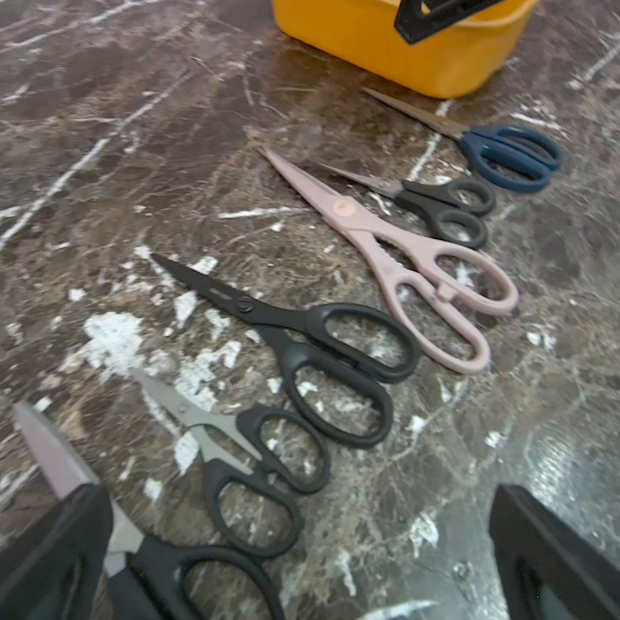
(1) Quick sanity check: is the black-handled scissors at (326, 351) closer than 100 millimetres to the end effector tips?
(A) No
(B) Yes
Solution: A
(2) How do I reposition the tool tip sideways and up or down so it's aimed at the dark blue scissors at (497, 145)?
(A) left 150 millimetres, down 34 millimetres
(B) right 150 millimetres, down 34 millimetres
(C) right 150 millimetres, up 34 millimetres
(D) left 150 millimetres, up 34 millimetres
Solution: C
(3) How far is the cream-handled scissors at (357, 225) from where the fingertips are?
(A) 1487 millimetres
(B) 753 millimetres
(C) 381 millimetres
(D) 193 millimetres
Solution: D
